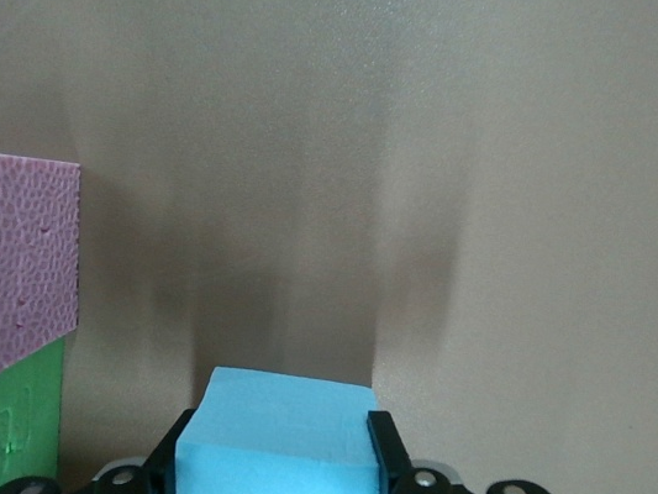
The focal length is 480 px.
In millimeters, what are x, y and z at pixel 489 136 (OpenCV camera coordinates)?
(56, -39, 171)

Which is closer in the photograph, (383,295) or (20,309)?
(20,309)

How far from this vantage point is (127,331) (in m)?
0.17

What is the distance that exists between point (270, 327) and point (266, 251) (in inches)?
1.12

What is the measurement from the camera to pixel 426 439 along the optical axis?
18.2cm

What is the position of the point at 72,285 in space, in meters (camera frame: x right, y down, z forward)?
(-0.092, 0.014, 0.167)

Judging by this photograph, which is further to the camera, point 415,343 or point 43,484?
point 415,343

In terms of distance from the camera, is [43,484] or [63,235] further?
[63,235]

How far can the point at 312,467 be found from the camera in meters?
0.12

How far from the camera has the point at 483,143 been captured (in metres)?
0.17

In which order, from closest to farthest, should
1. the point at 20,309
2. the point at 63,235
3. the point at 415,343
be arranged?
the point at 20,309 < the point at 63,235 < the point at 415,343

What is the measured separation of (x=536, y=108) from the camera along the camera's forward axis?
0.17 m

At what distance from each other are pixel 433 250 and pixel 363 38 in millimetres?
77

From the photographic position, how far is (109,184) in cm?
16.7

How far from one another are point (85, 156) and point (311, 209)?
8.1cm

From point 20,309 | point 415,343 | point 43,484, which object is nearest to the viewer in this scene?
point 43,484

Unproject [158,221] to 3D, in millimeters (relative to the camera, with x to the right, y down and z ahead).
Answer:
(-61, -9, 169)

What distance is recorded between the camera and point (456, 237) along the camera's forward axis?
174mm

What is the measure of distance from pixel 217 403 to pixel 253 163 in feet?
0.27

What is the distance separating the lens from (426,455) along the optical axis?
7.18 inches

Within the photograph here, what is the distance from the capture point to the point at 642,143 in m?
0.17

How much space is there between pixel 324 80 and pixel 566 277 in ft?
0.37

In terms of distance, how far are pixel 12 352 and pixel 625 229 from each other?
20.7 centimetres
